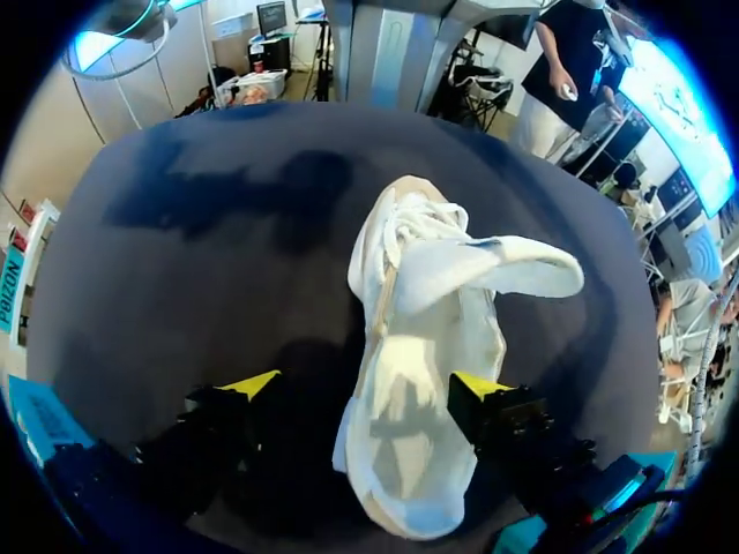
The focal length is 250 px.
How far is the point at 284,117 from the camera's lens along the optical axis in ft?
1.077

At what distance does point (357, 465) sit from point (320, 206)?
9.72 inches

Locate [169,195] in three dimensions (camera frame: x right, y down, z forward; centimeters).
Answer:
(-28.8, -12.7, 25.0)

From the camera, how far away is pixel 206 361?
18.8 cm

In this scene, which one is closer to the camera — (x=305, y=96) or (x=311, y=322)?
(x=311, y=322)

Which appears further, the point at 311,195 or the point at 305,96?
the point at 305,96

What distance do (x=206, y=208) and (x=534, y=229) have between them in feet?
1.476

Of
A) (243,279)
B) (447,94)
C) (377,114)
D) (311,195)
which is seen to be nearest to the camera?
(243,279)

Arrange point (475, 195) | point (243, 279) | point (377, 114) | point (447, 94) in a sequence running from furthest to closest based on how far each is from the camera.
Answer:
point (447, 94), point (377, 114), point (475, 195), point (243, 279)

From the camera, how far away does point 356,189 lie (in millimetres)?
275

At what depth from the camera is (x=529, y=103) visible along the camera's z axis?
618mm

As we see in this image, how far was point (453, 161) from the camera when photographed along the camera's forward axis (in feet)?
1.057

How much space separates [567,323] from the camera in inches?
9.57

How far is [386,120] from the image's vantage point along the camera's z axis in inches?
13.59

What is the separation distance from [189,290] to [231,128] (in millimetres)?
296

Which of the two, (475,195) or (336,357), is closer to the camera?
(336,357)

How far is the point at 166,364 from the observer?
0.179 metres

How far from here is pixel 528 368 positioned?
0.712 ft

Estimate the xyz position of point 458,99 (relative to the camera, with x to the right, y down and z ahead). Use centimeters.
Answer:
(82.6, -165.6, 163.2)

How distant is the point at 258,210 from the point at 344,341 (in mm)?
175

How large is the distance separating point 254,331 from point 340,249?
0.380ft

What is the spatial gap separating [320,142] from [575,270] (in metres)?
0.343

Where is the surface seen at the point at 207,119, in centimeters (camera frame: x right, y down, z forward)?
(-31.8, -32.5, 32.4)
